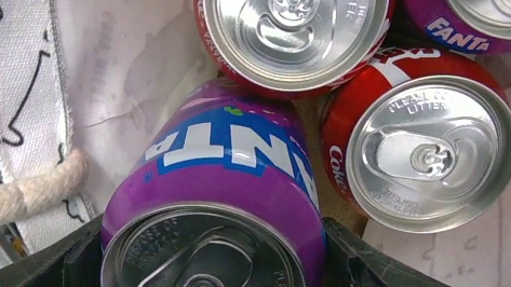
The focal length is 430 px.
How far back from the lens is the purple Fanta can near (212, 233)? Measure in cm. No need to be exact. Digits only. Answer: 10
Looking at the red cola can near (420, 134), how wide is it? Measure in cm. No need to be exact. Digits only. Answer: 6
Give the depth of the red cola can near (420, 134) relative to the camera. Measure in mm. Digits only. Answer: 133
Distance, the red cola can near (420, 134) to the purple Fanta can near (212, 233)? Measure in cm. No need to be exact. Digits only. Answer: 8
